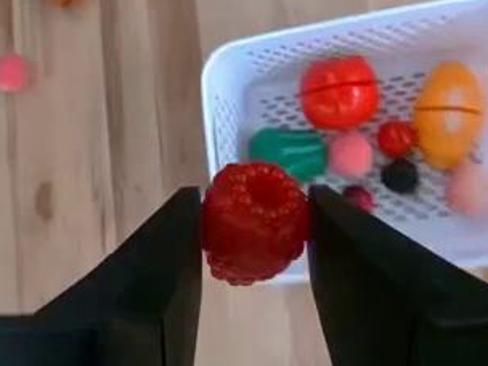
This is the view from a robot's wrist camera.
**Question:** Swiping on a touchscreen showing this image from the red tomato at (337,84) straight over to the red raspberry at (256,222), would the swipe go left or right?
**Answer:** left

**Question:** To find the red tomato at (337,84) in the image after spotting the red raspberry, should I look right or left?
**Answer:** right

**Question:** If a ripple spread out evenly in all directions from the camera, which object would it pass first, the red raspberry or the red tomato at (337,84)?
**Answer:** the red raspberry

